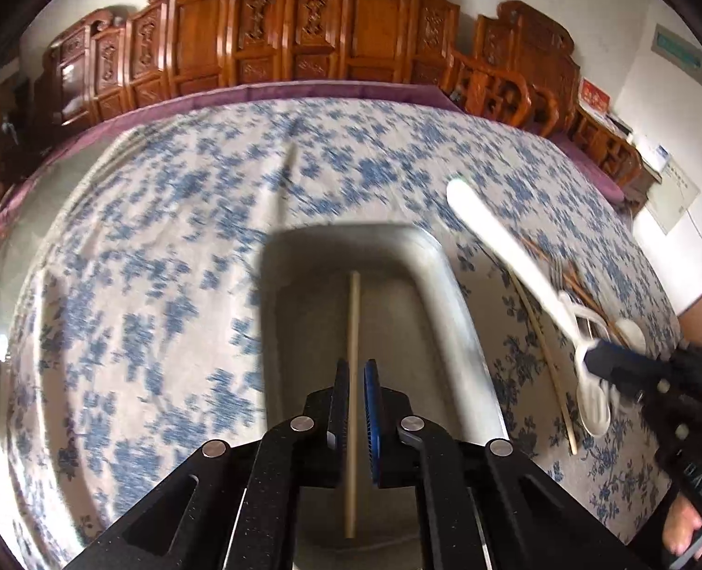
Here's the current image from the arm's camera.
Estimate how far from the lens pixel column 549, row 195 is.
roughly 14.9 inches

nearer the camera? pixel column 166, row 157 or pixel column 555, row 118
pixel column 166, row 157

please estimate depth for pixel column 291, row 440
roughly 2.8 inches

